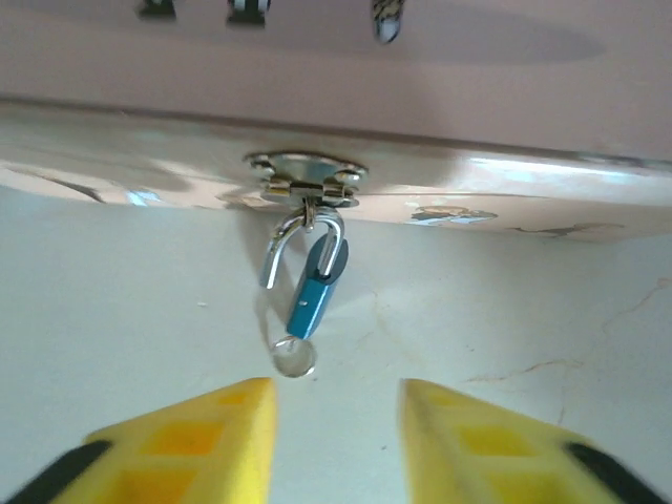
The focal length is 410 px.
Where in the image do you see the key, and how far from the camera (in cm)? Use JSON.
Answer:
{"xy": [292, 360], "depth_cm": 14.8}

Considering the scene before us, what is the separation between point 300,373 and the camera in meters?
0.148

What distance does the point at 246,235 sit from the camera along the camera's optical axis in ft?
0.496

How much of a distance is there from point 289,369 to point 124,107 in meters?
0.106

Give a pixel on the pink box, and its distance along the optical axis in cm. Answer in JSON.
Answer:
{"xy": [420, 95], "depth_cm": 6.9}

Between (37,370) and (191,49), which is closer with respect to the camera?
(191,49)

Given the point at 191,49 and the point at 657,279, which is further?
the point at 657,279

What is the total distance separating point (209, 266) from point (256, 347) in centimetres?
3.4

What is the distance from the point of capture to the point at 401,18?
0.070m

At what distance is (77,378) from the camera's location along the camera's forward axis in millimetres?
146

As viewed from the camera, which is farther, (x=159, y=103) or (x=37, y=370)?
(x=37, y=370)

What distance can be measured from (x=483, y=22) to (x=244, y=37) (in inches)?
1.61

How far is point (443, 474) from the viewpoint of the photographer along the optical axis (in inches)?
2.68

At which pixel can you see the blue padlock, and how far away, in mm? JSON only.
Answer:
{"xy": [307, 295], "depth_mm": 112}

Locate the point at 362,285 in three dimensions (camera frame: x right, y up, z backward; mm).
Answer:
(10, -12, -151)

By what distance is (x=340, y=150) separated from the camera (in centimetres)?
7.1

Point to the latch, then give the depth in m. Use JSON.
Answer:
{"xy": [306, 179], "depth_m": 0.085}

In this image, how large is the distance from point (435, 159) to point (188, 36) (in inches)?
1.83

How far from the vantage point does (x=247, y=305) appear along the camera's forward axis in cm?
14.9

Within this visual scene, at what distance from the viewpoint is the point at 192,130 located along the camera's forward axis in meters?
0.068

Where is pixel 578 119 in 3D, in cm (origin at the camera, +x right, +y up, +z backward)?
(4.1, 2.3, -6.9)
